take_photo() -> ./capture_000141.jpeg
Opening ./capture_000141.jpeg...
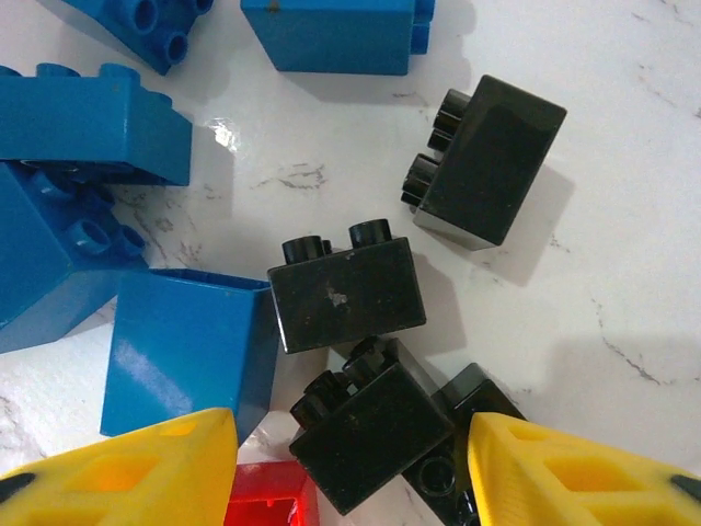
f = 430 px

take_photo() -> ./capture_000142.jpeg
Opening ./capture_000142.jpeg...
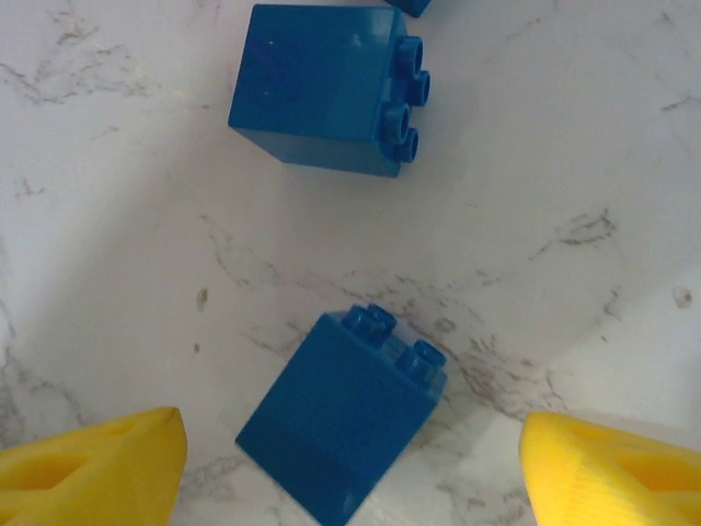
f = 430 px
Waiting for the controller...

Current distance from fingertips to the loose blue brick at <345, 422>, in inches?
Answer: 0.1 in
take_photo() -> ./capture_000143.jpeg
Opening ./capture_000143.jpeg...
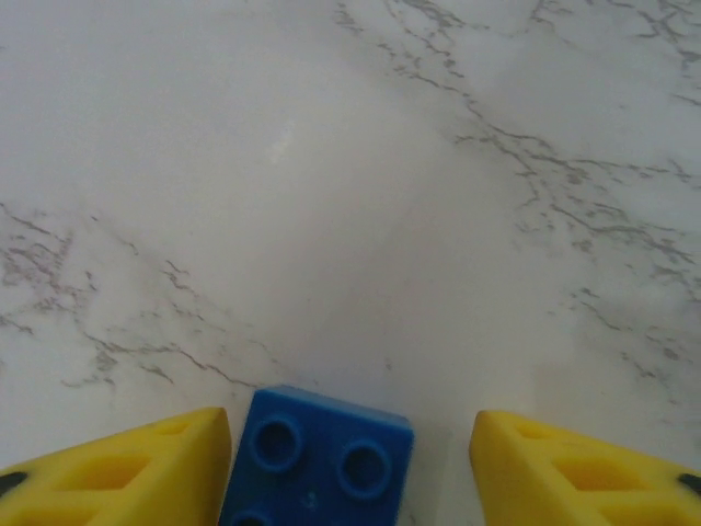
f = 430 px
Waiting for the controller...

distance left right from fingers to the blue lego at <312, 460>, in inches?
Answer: 0.3 in left
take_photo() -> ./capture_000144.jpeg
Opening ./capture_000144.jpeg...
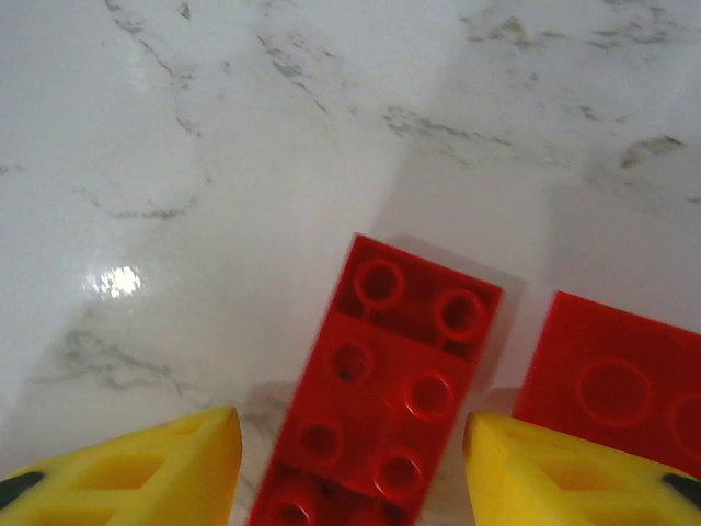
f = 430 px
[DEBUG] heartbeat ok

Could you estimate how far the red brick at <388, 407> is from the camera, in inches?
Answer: 3.3 in
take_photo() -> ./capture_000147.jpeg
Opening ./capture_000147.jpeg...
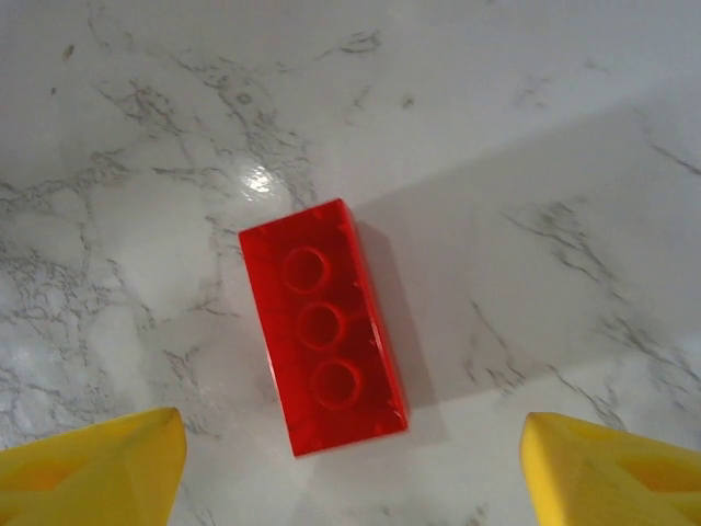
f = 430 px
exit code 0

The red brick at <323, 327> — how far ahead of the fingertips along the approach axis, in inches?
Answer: 1.2 in
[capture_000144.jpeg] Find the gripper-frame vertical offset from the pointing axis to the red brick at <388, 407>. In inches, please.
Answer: 0.5 in up
